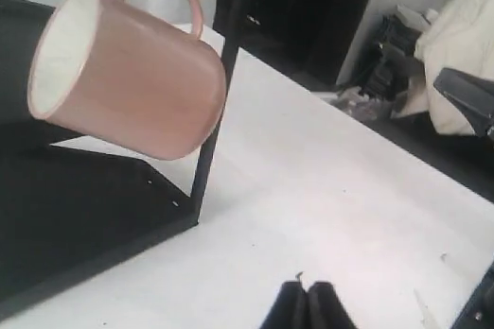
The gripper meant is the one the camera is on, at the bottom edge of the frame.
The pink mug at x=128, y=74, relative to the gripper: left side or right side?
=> Left
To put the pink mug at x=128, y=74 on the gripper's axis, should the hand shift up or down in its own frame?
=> Up
